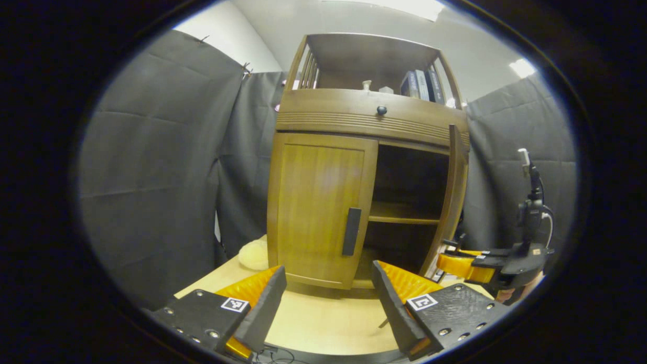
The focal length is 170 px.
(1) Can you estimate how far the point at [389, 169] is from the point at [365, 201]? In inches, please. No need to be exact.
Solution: Roughly 17 inches.
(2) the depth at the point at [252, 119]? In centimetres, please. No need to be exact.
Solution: It's roughly 104 centimetres from the lens.
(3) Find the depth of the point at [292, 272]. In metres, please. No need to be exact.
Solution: I'd say 0.50 metres.
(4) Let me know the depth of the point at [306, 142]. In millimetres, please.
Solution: 451 millimetres.
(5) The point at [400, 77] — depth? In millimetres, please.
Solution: It's roughly 729 millimetres from the lens.
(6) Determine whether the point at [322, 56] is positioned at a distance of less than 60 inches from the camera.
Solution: yes
